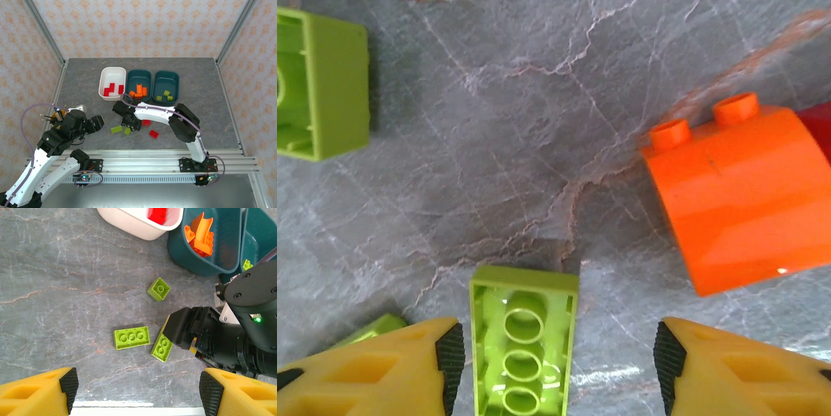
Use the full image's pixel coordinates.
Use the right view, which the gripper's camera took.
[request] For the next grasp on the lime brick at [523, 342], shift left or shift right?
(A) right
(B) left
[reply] (B) left
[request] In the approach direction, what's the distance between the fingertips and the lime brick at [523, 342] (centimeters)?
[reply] 0.8 cm.
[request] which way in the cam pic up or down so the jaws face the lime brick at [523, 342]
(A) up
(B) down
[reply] (B) down
